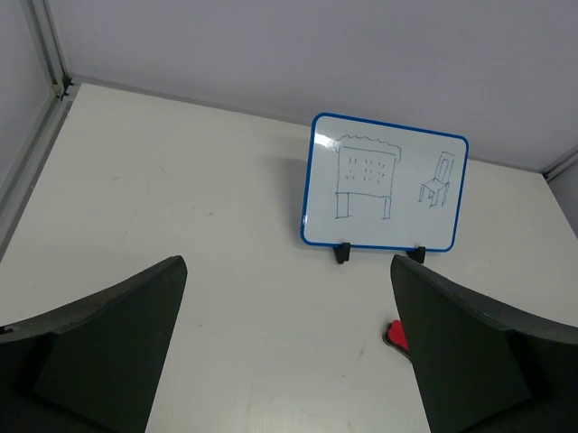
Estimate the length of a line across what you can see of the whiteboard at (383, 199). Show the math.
True size ≈ 20.7 cm
Opposite edges: (378, 247), (391, 124)
Apparent size = √((391 - 378)² + (247 - 124)²) = 124 px
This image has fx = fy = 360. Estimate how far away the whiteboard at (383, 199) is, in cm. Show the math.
Distance = focal length · true size / apparent size = 360 · 20.7 / 124 = 60.1 cm
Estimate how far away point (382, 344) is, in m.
0.540
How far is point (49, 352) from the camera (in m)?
0.067
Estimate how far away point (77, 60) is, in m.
0.654
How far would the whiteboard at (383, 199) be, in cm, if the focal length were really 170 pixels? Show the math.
Distance = focal length · true size / apparent size = 170 · 20.7 / 124 = 28.4 cm
